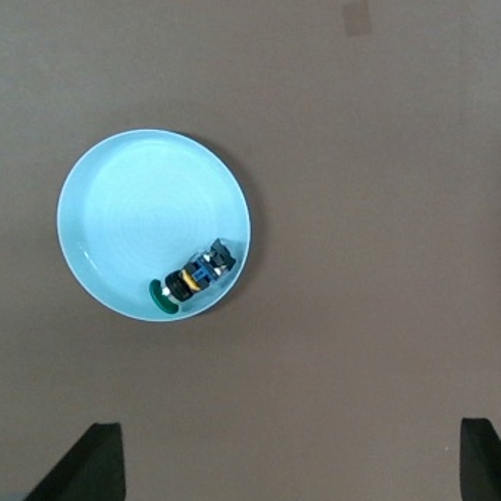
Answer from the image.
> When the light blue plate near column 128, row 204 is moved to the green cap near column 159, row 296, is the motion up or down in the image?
down
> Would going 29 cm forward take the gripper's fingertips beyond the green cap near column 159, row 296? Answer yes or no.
no
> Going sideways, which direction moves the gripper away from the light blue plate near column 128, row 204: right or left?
right
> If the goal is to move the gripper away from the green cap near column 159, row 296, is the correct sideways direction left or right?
right
